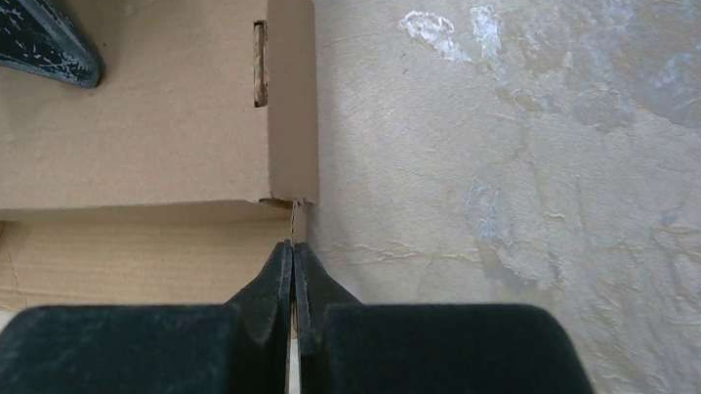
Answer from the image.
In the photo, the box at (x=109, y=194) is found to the left of the gripper.
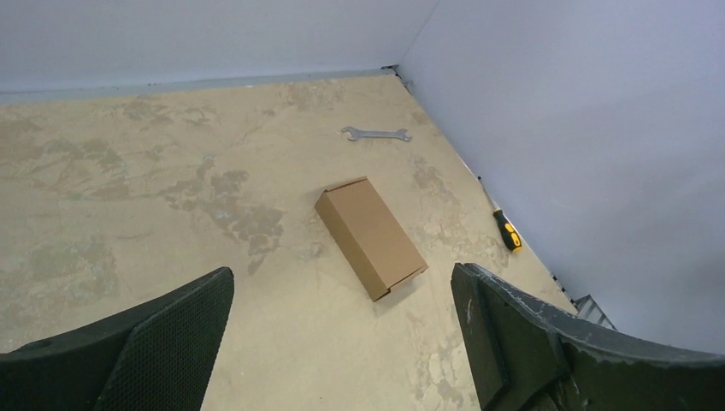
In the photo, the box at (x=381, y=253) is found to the right of the gripper.
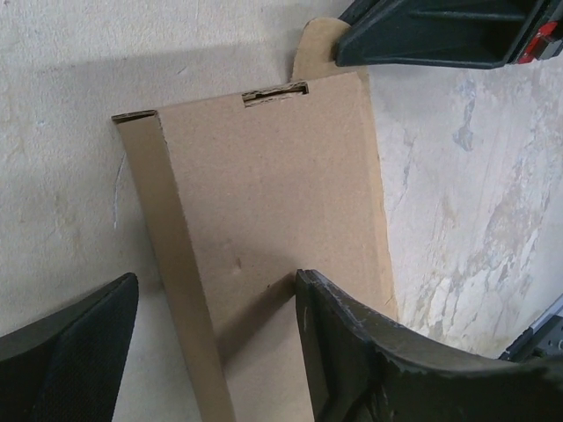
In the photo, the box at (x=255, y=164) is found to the right of the gripper.
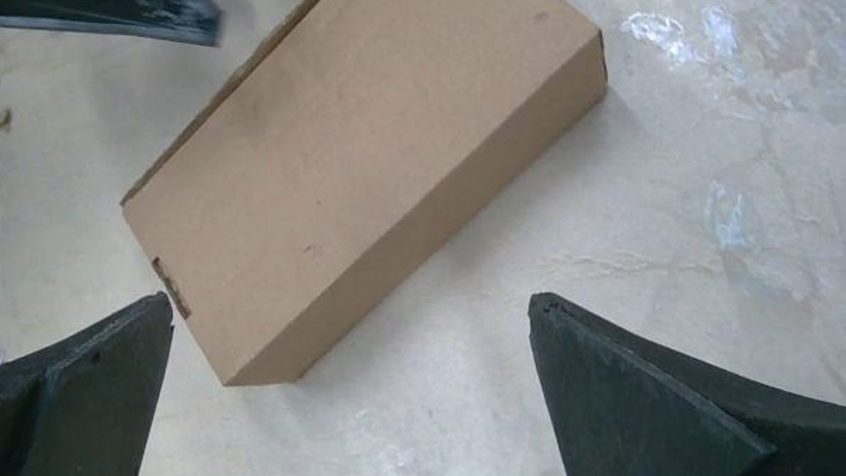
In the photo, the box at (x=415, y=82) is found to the right of the gripper.
